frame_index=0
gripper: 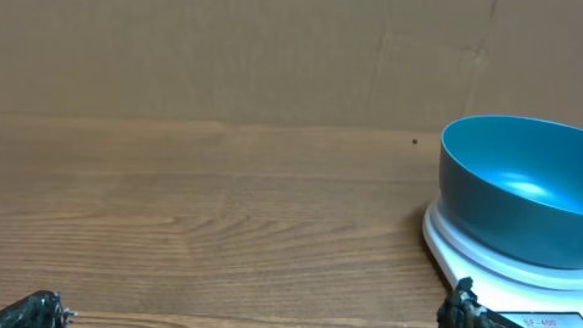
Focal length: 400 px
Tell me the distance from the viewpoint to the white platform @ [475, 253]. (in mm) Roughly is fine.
327 mm
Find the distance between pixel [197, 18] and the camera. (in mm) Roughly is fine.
542 mm
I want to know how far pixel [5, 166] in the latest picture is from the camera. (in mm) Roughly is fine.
448 mm
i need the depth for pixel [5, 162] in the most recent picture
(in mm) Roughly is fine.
456 mm
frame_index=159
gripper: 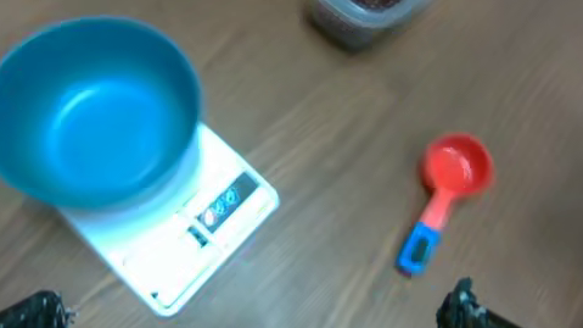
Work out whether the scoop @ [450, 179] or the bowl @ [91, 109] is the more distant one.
The scoop
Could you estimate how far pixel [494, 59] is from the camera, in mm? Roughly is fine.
519 mm
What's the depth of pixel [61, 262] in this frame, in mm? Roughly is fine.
339 mm
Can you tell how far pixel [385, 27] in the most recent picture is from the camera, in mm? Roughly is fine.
426 mm
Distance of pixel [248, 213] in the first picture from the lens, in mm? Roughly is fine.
406 mm
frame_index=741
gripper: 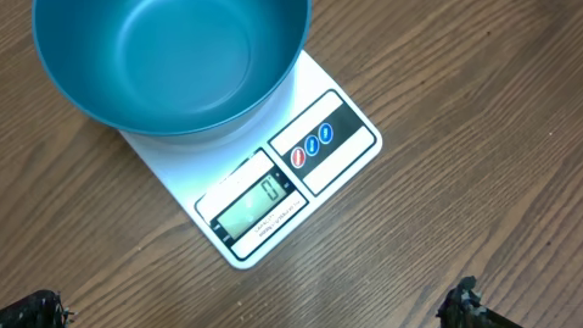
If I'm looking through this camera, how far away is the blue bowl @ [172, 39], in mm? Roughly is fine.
294 mm
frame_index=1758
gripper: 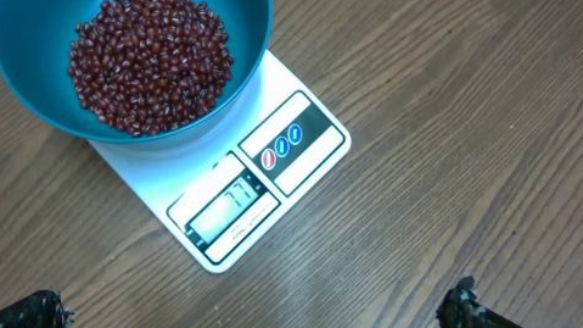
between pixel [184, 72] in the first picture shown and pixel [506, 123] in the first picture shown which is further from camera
Pixel [184, 72] in the first picture shown
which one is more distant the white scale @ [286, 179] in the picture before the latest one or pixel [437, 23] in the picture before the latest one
Pixel [437, 23] in the picture before the latest one
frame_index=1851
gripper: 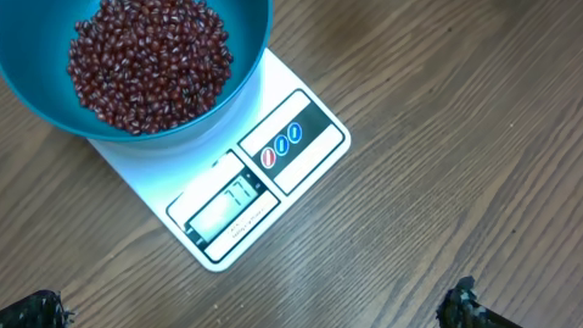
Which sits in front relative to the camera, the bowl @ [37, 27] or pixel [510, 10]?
The bowl @ [37, 27]
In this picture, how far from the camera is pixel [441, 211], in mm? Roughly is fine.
328 mm
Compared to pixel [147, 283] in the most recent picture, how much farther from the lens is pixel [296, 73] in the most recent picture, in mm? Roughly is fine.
55 mm
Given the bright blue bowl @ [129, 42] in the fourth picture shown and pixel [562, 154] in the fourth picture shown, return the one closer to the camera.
The bright blue bowl @ [129, 42] in the fourth picture shown
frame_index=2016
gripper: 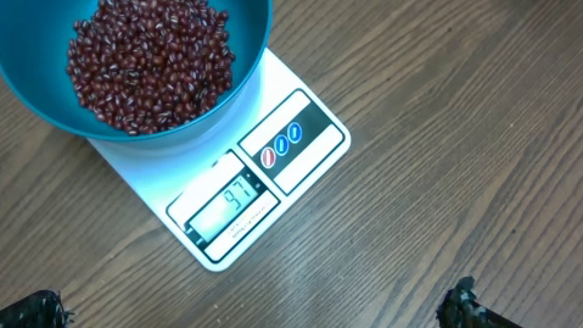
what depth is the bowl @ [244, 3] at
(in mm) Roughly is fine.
283 mm
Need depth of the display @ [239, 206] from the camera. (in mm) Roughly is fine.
293 mm
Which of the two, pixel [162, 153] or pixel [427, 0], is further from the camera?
Pixel [427, 0]
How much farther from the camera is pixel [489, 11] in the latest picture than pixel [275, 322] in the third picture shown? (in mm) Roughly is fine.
87 mm
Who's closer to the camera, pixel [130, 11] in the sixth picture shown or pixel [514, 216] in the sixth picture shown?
Pixel [130, 11] in the sixth picture shown
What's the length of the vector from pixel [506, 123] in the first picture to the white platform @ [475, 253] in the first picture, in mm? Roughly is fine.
150 mm
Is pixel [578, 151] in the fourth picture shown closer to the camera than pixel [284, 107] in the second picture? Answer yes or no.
Yes
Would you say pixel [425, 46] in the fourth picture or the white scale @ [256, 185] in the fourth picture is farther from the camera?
Pixel [425, 46] in the fourth picture
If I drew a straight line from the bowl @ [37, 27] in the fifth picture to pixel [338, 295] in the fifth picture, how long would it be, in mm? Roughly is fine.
287 mm
